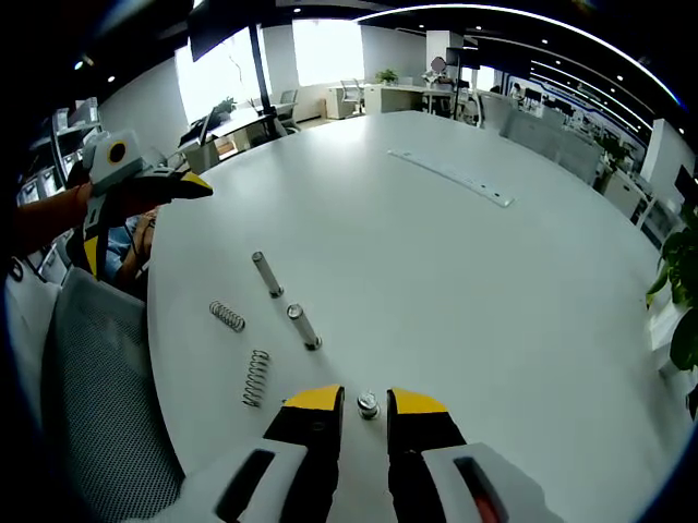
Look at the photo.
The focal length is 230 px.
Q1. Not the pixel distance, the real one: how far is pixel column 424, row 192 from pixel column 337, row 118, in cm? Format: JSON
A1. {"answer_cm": 445.6}

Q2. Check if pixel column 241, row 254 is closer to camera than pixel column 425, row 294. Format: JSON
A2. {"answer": false}

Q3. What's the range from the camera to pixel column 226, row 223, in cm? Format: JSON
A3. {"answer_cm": 34.6}

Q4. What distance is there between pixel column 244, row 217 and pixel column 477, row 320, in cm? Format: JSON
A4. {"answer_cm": 37.4}

